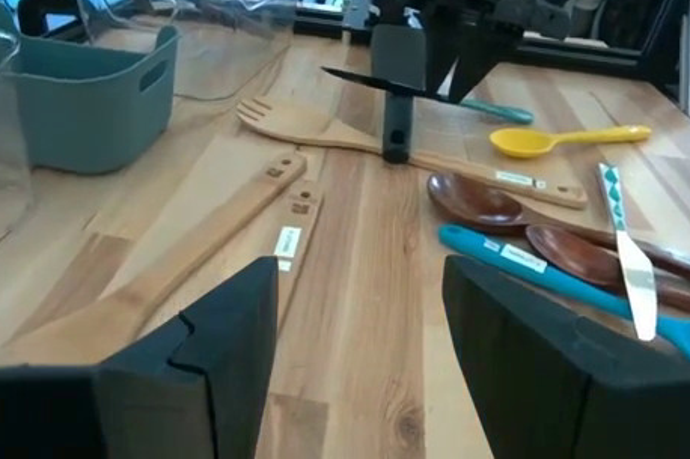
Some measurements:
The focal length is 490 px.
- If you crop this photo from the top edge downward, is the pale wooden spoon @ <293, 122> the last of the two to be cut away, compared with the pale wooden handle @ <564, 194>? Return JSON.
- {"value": "no"}
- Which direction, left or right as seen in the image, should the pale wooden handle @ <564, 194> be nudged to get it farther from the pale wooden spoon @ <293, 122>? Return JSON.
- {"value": "right"}
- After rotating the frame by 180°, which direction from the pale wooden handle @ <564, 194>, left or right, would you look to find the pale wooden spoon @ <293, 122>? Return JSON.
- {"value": "right"}
